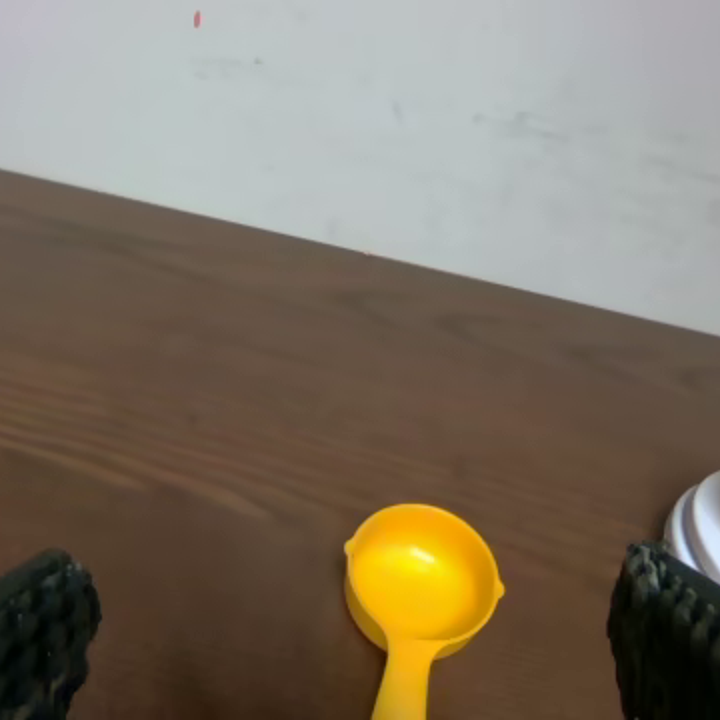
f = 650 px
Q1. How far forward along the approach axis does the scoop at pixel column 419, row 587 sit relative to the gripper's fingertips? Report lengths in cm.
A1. 14.7 cm.

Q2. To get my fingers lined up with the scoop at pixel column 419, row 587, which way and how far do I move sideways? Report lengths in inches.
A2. Right: 1.1 in.

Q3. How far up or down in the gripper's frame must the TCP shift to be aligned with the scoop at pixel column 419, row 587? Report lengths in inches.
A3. Down: 5.8 in.

